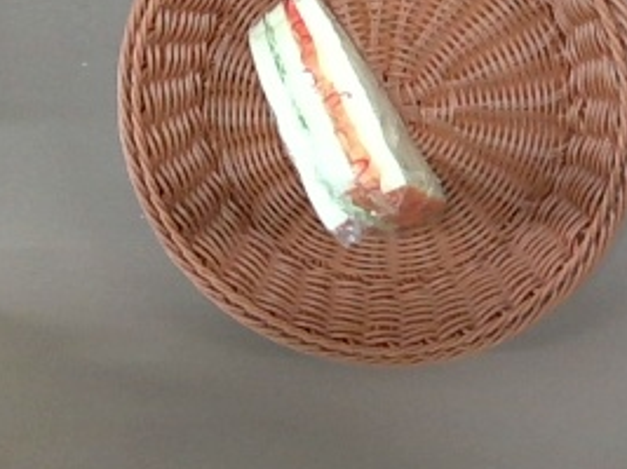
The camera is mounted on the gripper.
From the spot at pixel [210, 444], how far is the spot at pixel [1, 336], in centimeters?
15.7
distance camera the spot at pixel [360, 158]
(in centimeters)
44.9
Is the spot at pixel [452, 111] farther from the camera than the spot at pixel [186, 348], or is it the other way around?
spot at pixel [186, 348]
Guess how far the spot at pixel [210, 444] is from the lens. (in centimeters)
63.8
